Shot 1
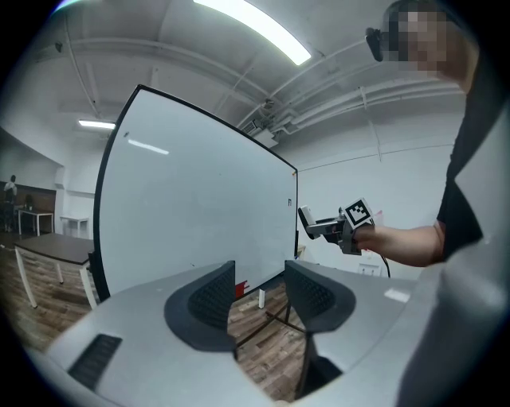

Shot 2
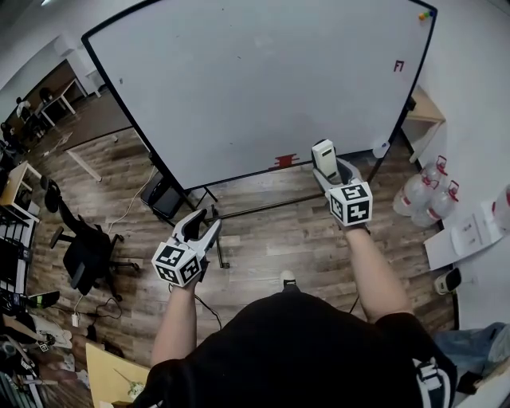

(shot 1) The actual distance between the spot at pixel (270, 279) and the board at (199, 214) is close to 0.674 m.
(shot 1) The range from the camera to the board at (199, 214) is 0.436 m.
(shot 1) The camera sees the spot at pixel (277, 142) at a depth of 2.474 m.
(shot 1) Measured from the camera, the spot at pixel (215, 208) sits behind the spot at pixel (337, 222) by 0.188 m.
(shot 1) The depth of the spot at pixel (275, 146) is 2.792 m.
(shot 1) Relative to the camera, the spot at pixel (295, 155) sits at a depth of 2.336 m.
